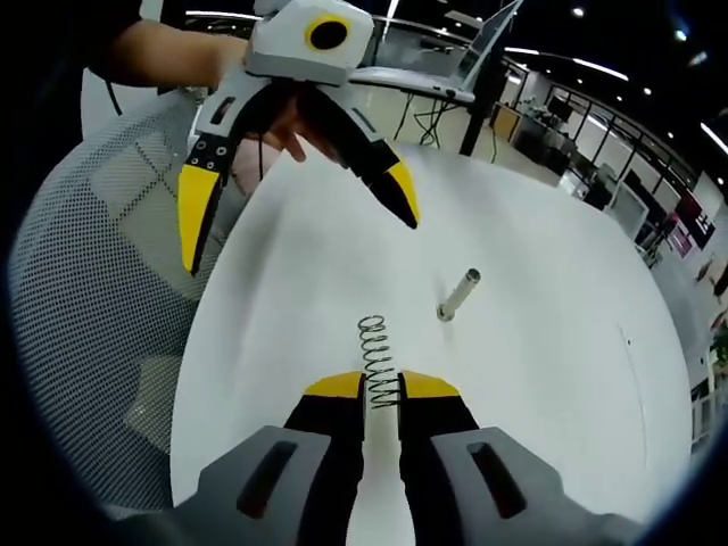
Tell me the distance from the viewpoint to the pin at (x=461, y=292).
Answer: about 17.8 centimetres
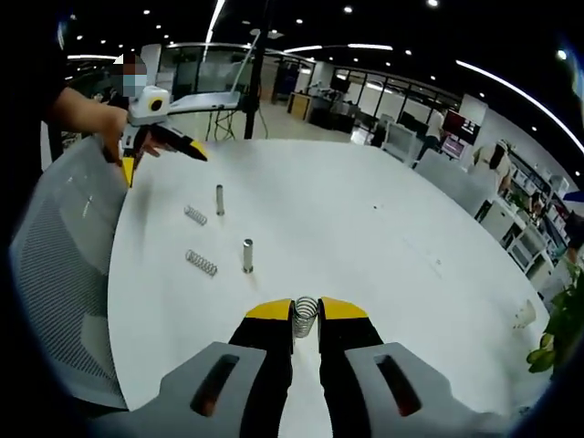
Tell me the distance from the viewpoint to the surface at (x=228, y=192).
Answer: about 39.6 centimetres
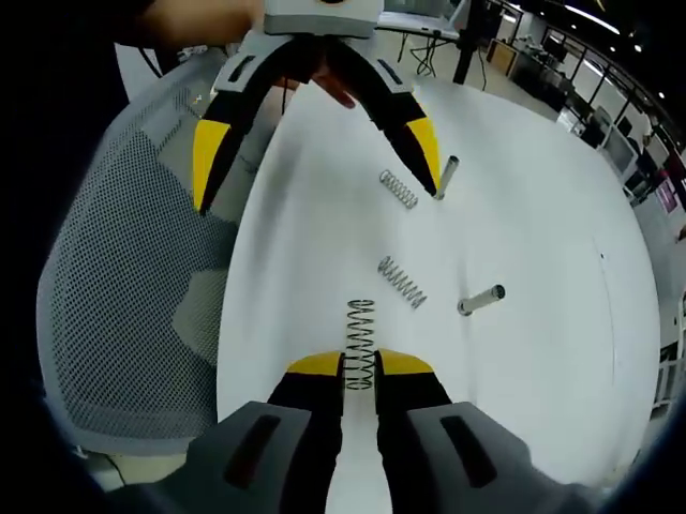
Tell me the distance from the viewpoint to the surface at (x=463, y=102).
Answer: about 37.4 centimetres
